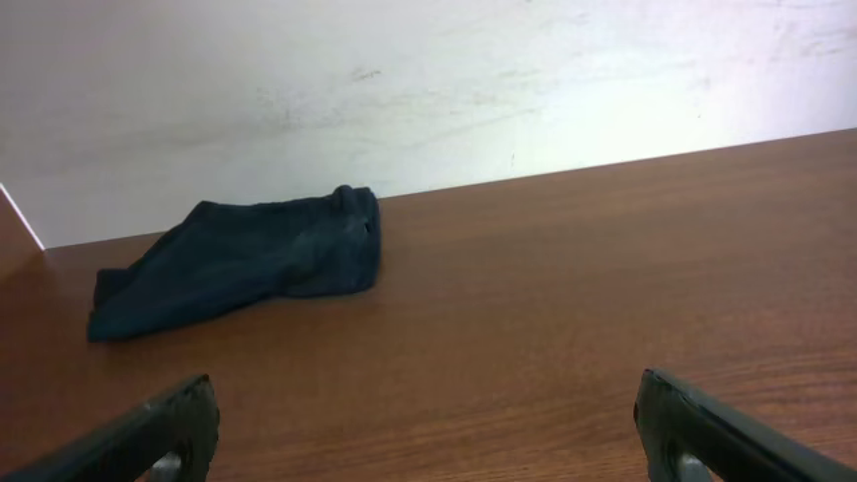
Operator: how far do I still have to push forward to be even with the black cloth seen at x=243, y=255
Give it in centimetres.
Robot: 35.8 cm more.
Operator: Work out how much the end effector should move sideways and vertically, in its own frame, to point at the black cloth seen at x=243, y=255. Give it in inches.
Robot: It's 8.3 in to the left and 6.1 in down.
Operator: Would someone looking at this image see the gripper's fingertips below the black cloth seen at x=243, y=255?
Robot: Yes.
